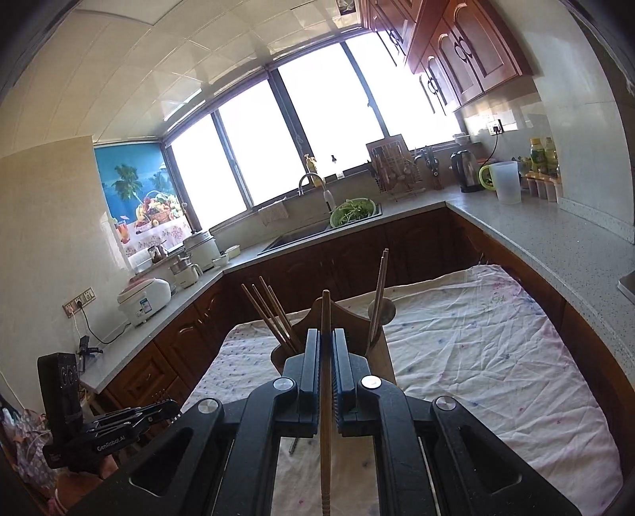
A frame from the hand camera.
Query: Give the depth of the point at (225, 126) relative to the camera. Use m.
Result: About 1.865m from the camera.
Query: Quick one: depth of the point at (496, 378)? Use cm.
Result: Roughly 27.0cm from the viewpoint.
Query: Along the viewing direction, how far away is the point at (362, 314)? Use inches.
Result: Its depth is about 22.5in.
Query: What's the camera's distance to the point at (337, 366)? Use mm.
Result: Estimated at 91mm.
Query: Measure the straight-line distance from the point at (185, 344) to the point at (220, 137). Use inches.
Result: About 72.2in apart.
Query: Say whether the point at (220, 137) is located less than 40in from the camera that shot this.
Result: no
